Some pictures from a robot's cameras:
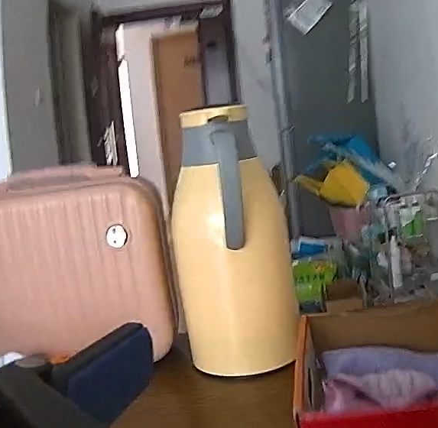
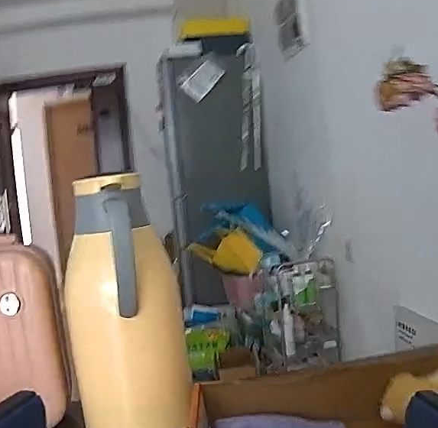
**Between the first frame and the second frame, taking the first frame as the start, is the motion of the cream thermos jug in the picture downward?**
Yes

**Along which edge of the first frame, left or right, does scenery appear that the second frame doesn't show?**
Left

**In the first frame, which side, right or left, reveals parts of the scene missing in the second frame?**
Left

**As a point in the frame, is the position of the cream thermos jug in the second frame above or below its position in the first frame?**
Below

